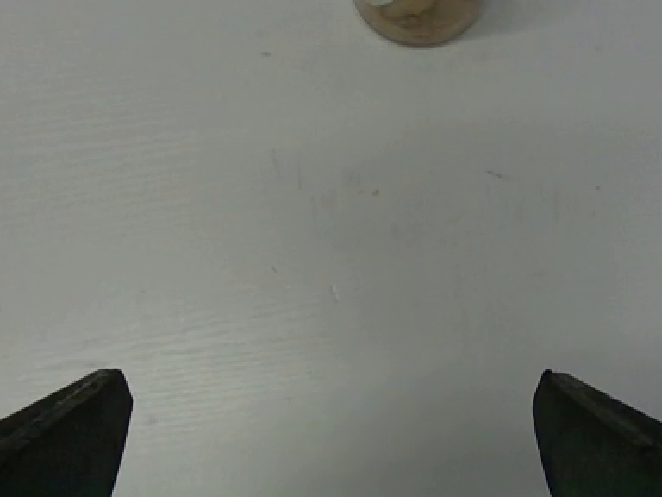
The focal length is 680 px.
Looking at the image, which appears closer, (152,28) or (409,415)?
(409,415)

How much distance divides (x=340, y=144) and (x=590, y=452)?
0.725 ft

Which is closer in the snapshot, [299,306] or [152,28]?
[299,306]

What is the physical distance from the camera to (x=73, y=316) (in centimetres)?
29.7

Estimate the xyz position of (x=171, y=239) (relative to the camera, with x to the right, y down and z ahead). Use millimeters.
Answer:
(-71, -4, 305)

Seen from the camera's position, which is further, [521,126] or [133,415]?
[521,126]

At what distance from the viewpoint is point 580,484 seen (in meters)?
0.12

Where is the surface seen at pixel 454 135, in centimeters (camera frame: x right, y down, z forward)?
(5.7, -5.1, 31.6)

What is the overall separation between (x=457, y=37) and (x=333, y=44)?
5.9 cm

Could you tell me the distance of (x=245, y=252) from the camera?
30.4 centimetres

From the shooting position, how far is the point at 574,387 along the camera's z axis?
0.13 metres

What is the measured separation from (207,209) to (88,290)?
0.06 m

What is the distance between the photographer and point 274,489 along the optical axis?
0.28 meters

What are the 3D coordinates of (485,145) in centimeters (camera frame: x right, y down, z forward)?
(7.1, -4.6, 31.5)

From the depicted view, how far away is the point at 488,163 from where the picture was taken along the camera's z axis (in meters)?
0.31

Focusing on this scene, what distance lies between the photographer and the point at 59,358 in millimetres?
293

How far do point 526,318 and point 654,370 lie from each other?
0.06m

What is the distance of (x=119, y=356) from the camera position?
29.4 cm

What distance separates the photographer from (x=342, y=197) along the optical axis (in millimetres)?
309

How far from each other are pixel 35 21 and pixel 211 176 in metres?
0.12

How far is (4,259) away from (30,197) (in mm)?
30
